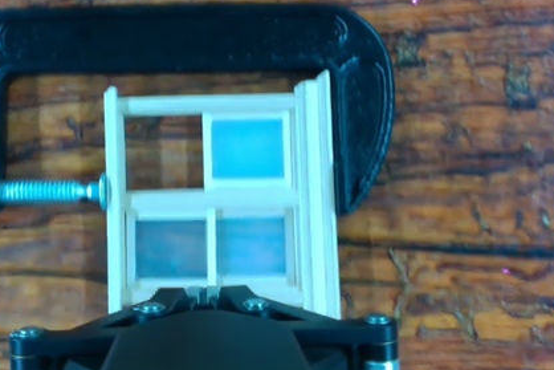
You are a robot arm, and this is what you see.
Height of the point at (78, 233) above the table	0.0 centimeters
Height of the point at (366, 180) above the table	1.9 centimeters
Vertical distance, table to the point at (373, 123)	1.5 centimeters
